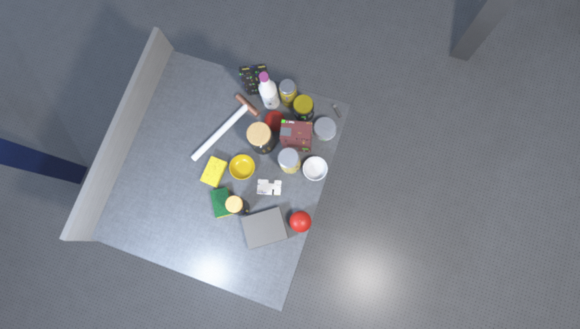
Q1. Is the gap between the camera and the box at (x=296, y=135) smaller than 2 metres? Reply YES or NO.
A1. YES.

Q2. Quick one: depth of the jar at (x=304, y=108) (m)?
A2. 1.33 metres.

Q3. What's the distance to the can at (x=325, y=128) from the camera position (m)?
A3. 1.39 metres.

Q4. Given pixel (x=287, y=168) and pixel (x=247, y=10), return the one closer to the camera.
A4. Pixel (x=287, y=168).

Q5. how far away is the bottle at (x=268, y=92) from the camera in this shot
[m]
A5. 1.31 metres.

Q6. Looking at this photo, is pixel (x=217, y=209) or pixel (x=156, y=310) farther from where the picture was taken?
A6. Pixel (x=156, y=310).

Q7. Tell me how far into the scene pixel (x=274, y=215) sits, measured from the camera. [m]
A7. 1.34 metres.

